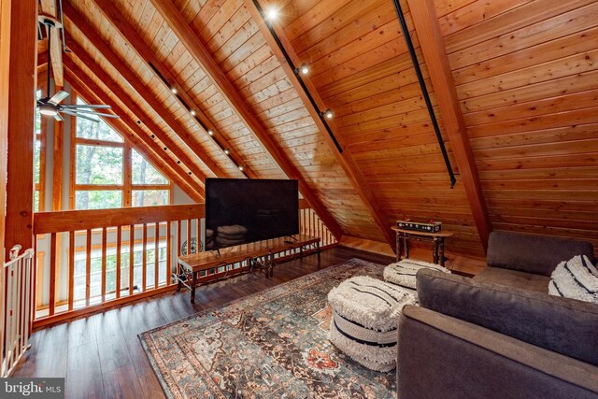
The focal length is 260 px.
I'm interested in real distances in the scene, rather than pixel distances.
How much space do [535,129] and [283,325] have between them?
2797 mm

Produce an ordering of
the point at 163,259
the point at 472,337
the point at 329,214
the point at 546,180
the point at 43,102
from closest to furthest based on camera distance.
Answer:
the point at 472,337 < the point at 546,180 < the point at 43,102 < the point at 329,214 < the point at 163,259

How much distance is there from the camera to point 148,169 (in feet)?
23.8

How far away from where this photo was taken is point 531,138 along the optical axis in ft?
7.69

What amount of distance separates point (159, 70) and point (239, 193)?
215 cm

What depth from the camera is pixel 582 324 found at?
92 centimetres

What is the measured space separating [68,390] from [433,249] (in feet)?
13.6

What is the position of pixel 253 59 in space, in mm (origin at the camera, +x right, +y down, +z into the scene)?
(-517, -1599, 2980)

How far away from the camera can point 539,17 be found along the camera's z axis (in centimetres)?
173

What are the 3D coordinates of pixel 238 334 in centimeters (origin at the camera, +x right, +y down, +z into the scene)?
(-51, 113, 220)

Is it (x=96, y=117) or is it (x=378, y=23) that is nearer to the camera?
(x=378, y=23)

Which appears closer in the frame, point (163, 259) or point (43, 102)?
point (43, 102)

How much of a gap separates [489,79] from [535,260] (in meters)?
1.77

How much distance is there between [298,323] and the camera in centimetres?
236

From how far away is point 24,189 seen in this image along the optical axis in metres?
1.93

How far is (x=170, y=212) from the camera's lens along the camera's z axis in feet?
9.95

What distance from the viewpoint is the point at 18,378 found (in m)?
1.57

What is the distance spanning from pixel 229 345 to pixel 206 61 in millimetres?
3047

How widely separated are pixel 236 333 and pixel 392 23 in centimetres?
287

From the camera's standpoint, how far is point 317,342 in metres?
2.09

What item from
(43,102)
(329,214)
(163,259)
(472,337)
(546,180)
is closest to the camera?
(472,337)

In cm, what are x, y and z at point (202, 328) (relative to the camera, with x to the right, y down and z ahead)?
(-84, 112, 227)

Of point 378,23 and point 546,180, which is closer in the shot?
point 378,23
